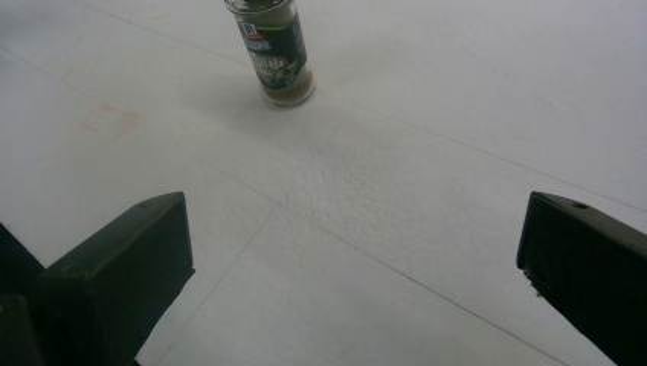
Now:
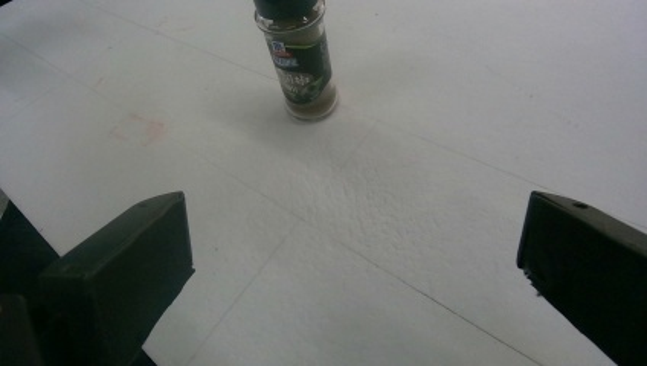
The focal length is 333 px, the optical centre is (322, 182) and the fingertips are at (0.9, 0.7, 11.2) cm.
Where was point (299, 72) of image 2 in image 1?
[272, 55]
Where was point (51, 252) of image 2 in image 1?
[21, 249]
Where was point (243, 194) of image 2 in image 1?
[220, 182]
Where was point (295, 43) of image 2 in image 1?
[266, 24]
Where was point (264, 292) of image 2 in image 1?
[242, 278]
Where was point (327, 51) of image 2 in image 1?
[300, 33]
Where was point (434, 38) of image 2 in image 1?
[410, 21]
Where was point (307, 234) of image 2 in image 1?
[285, 219]
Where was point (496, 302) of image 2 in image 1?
[474, 279]
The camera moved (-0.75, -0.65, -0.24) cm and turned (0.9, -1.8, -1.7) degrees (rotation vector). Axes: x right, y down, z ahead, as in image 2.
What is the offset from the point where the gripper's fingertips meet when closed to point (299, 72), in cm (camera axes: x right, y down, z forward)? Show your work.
In image 1: (272, 55)
Lens distortion: small
With the camera's turn undone = (272, 55) rotated by (-0.9, 1.8, 1.7) degrees = (287, 60)
Disparity in x = 287 - 299 = -12 px
Pixels from centre = 287 - 322 = -35 px
Depth = (focal length * move right - pixels from centre * move ahead) / disparity = (333 * (-0.75) - (-35) * (-0.24)) / (-12) = (-249.75 - 8.4) / (-12) = -258.15 / (-12) = 21.5 cm
Right of the camera = (x - centre x) * depth / focal length = (299 - 322) * 21.5 / 333 = -1.5 cm
Down from the camera = (y - centre y) * depth / focal length = (72 - 182) * 21.5 / 333 = -7.1 cm
From the fingertips = (right, down, depth) - fingertips = (-1.5, -7.1, 21.5) - (0.9, 0.7, 11.2) = (-2.4, -7.8, 10.3) cm
Is that point where the fingertips would close? no
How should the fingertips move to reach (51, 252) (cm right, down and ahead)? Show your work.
In image 1: (21, 249)
Lens distortion: small
With the camera's turn undone = (21, 249) rotated by (-0.9, 1.8, 1.7) degrees = (37, 244)
Disparity in x = 37 - 51 = -14 px
Pixels from centre = 37 - 322 = -285 px
Depth = (focal length * move right - pixels from centre * move ahead) / disparity = (333 * (-0.75) - (-285) * (-0.24)) / (-14) = (-249.75 - 68.4) / (-14) = -318.15 / (-14) = 22.7 cm
Right of the camera ~ -18.8 cm
Down from the camera ~ 4.8 cm
From the fingertips = (right, down, depth) - fingertips = (-18.8, 4.8, 22.7) - (0.9, 0.7, 11.2) = (-19.7, 4.1, 11.5) cm
Is that point where the fingertips would close? no
